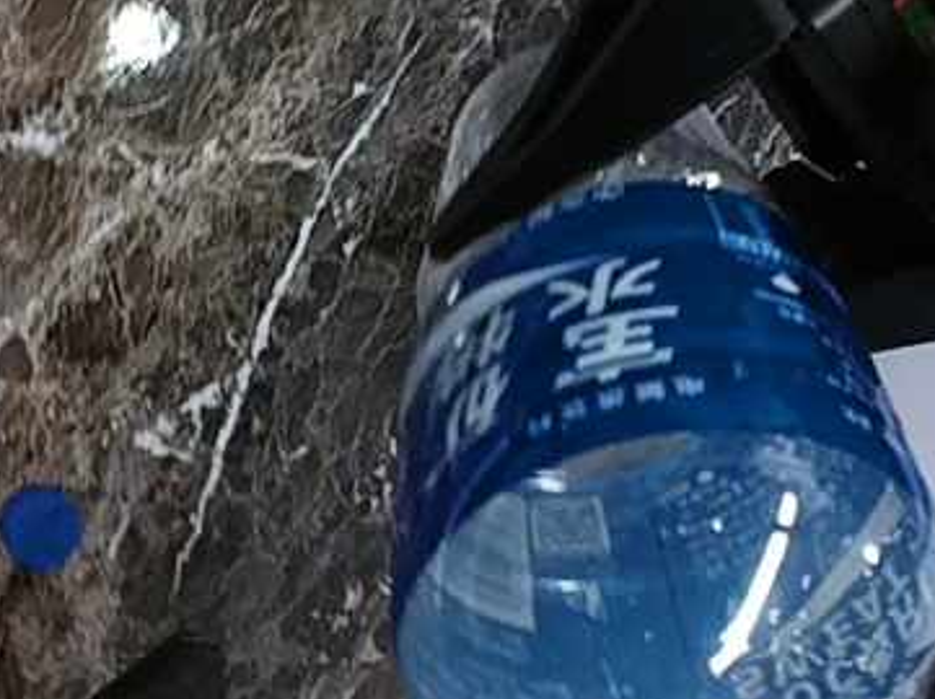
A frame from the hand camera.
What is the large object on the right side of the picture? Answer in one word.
Bottle
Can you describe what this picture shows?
A clear plastic bottle with a blue label is seen close up near black gripper parts, above a brown marbled surface with white veins and a small round blue cap on it.
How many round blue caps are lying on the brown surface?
There is one round blue cap on the surface.
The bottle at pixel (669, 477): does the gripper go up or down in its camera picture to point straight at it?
up
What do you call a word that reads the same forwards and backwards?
A palindrome
